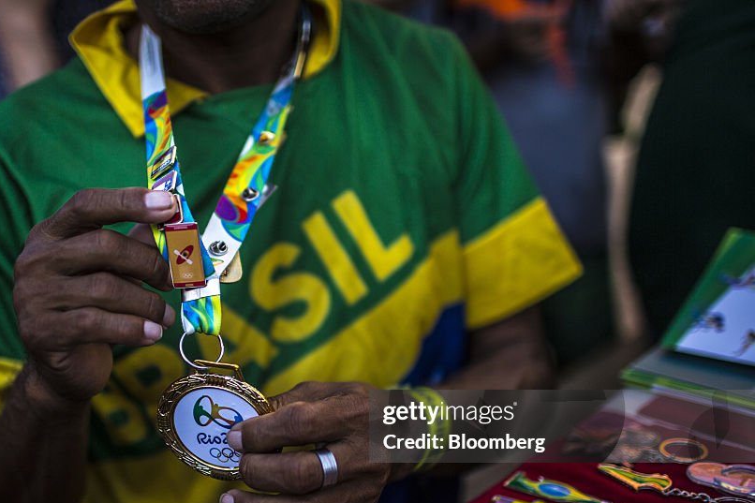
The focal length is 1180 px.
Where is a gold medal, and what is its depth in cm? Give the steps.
Pixel: (208, 416)
Opposite edges: (196, 470), (221, 362)
Apparent size = sqrt((221 - 196)**2 + (470 - 362)**2) = 111 px
True size ~ 6.5 cm
Distance = focal length * true size / apparent size = 1180 * 6.5 / 111 = 69.1 cm
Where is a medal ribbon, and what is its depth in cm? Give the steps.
Pixel: (234, 189)
Opposite edges: (205, 332), (303, 5)
Apparent size = sqrt((303 - 205)**2 + (332 - 5)**2) = 341 px
True size ~ 21.0 cm
Distance = focal length * true size / apparent size = 1180 * 21.0 / 341 = 72.7 cm
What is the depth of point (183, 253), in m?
0.66
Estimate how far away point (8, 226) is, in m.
0.78
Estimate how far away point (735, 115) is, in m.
0.98
